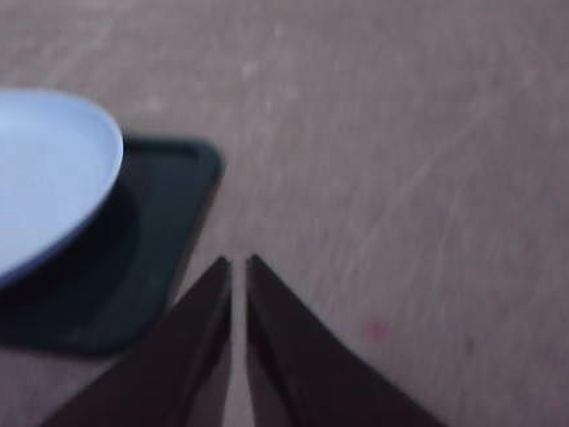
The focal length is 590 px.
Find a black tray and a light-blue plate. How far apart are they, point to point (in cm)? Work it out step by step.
Black tray: at (96, 297), depth ≈ 27.4 cm
Light-blue plate: at (13, 167), depth ≈ 35.9 cm
Offset across the image ≈ 8.9 cm
Depth offset = 35.9 - 27.4 = 8.5 cm
Distance = √(offset across the image² + depth offset²) = √(8.9² + 8.5²) = 12.3 cm
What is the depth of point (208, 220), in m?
0.322
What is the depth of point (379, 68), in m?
0.462
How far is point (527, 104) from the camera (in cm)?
40.6
